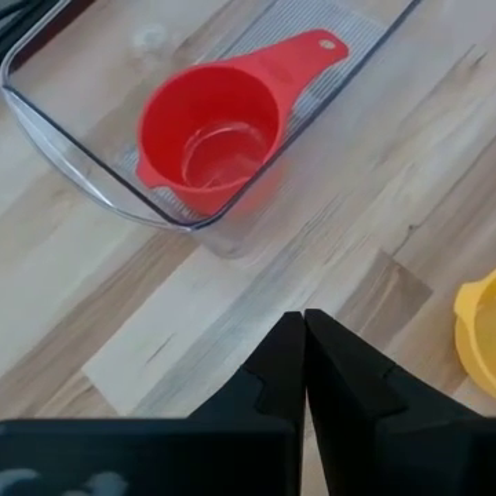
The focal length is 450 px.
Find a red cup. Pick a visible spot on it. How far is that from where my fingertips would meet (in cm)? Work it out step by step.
Where the fingertips would meet: pixel (302, 330), depth ~ 11.0 cm
Red cup: pixel (215, 117), depth ~ 30.8 cm
Forward = object depth - fingertip depth = 30.8 - 11.0 = 19.8 cm
Right of the fingertips ~ -4.1 cm
Down from the fingertips ~ -11.2 cm
Distance = sqrt(forward**2 + right**2 + down**2) = sqrt(19.8**2 + (-4.1)**2 + (-11.2)**2) = 23.1 cm
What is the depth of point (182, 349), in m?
0.28
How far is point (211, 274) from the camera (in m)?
0.29
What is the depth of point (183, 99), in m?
0.29
